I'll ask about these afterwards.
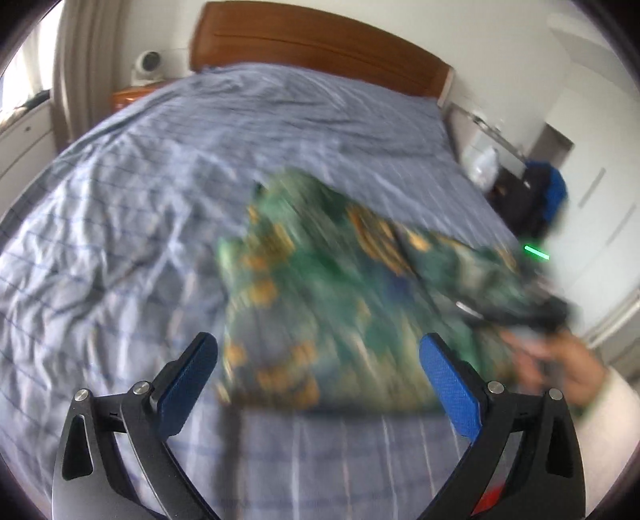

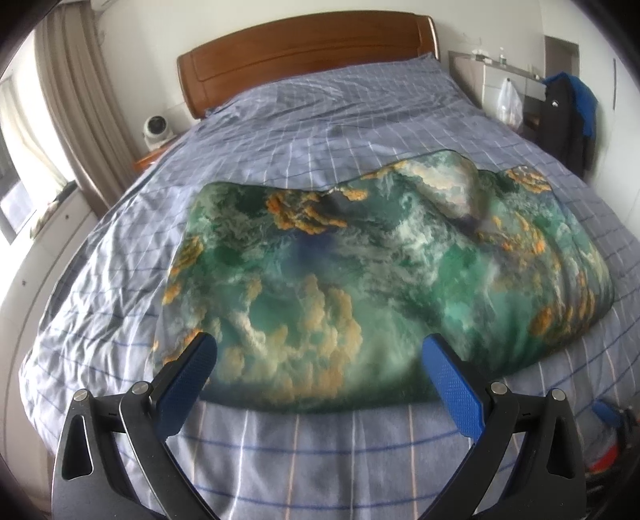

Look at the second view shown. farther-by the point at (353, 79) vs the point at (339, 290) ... 91cm
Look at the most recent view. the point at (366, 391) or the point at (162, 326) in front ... The point at (366, 391)
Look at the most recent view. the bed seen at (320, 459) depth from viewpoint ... 16cm
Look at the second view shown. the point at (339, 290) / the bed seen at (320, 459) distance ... 14cm
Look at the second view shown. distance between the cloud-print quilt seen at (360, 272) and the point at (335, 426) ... 13cm
